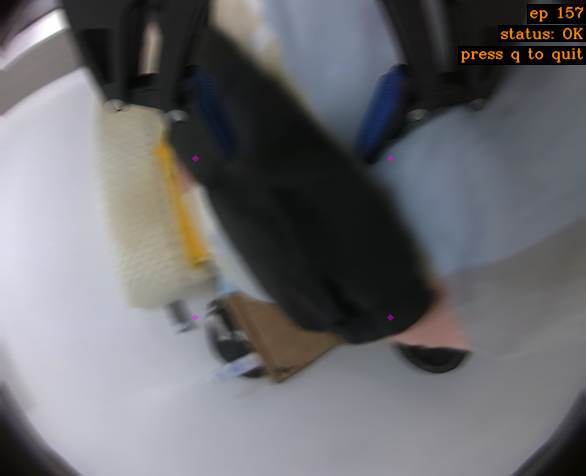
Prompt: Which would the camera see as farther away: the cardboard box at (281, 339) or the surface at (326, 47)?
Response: the cardboard box at (281, 339)

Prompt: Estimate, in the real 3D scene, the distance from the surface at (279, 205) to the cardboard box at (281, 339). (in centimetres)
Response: 76.4 cm

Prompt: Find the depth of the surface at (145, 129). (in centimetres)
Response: 97.1 cm

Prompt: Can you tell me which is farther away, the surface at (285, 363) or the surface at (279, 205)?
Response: the surface at (285, 363)

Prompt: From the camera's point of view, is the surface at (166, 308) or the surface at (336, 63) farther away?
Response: the surface at (166, 308)

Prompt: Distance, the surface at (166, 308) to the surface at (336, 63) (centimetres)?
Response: 121.0 cm

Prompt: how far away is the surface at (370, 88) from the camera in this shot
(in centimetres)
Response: 8.6 cm

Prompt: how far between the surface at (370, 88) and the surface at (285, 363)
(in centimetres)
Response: 87.2 cm

